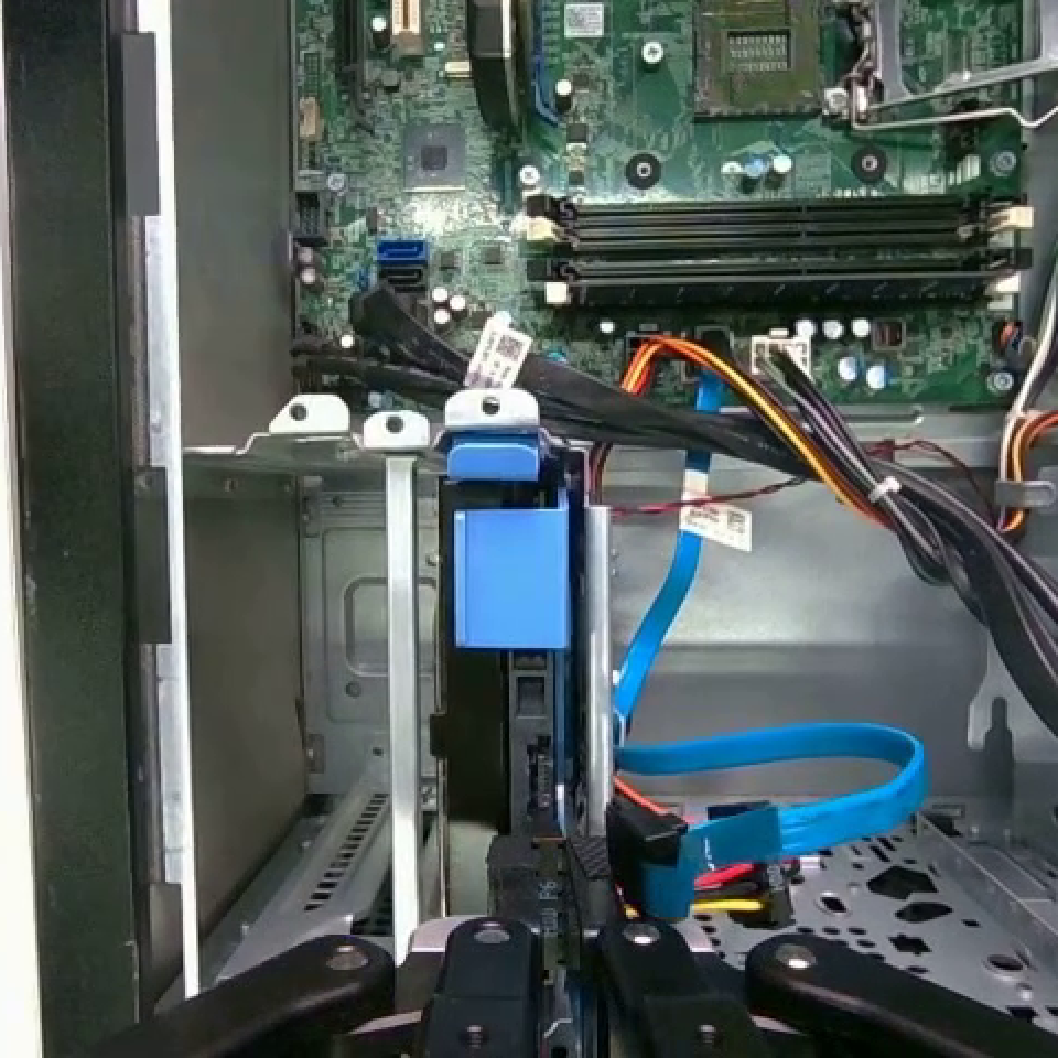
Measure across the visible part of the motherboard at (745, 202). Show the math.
Actual span ≈ 23.8 cm
Endpoints: (296, 202), (1017, 202)
Span in pixels = 1017 - 296 = 721 px
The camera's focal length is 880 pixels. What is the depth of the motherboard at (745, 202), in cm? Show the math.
Distance from the camera = focal length * actual span / span in pixels = 880 * 23.8 / 721 = 29.0 cm
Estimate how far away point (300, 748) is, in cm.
30.8
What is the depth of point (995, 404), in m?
0.299
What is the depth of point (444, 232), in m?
0.301
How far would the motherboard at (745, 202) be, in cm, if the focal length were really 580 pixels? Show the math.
Distance from the camera = focal length * actual span / span in pixels = 580 * 23.8 / 721 = 19.1 cm
